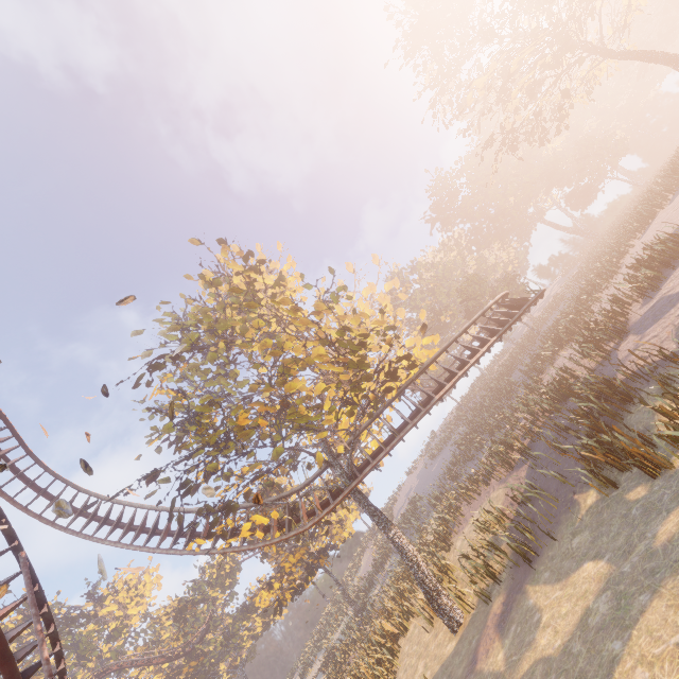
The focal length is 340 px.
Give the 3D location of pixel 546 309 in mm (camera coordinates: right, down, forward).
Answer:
(31921, -4654, 52250)

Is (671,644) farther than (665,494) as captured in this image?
No

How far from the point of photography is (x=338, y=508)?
34125 mm

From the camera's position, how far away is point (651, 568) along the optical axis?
6004 millimetres

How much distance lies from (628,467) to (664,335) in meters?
5.57

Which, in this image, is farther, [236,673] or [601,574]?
[236,673]

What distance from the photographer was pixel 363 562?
53.3 meters

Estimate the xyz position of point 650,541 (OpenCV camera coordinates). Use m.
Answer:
(6.08, 3.95, 6.63)

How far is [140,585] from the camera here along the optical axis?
194 feet

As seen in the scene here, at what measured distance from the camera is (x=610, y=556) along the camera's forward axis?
25.0ft

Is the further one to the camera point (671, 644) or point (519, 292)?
point (519, 292)

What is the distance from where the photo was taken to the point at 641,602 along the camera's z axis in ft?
18.4

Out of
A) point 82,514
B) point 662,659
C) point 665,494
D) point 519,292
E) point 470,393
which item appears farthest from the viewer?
point 470,393

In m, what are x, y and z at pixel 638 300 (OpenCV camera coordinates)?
(14.84, -1.92, 16.88)

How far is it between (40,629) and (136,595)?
62865 millimetres

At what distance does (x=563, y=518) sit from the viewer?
10984 mm

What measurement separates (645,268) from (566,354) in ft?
31.1

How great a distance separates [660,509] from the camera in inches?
282

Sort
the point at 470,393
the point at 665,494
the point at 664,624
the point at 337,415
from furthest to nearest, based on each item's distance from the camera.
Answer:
the point at 470,393 > the point at 337,415 > the point at 665,494 > the point at 664,624

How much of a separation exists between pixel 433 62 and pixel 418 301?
34.9m

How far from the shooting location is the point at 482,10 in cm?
2628

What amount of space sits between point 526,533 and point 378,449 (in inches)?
286

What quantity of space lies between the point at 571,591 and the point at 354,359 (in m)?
9.47
